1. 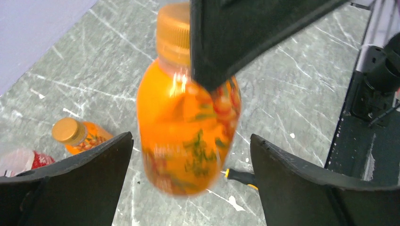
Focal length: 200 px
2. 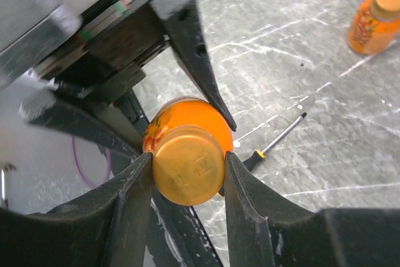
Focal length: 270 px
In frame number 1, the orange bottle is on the left.
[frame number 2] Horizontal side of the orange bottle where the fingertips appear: left
